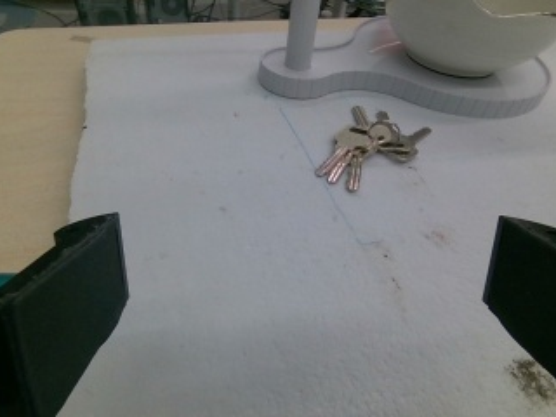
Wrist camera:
The straight-line distance between the point at x=86, y=112 and the white stand at x=403, y=82 is 9 inches.
The estimated depth of the point at x=158, y=138 from the camera is 9 inches.
Going straight from the point at x=464, y=294 to the point at x=49, y=226 covers 8 inches.
From the lens, the white stand at x=403, y=82 is about 12 inches away.
The difference in camera distance, the point at x=534, y=86 minus the point at x=464, y=294, is 5 inches.
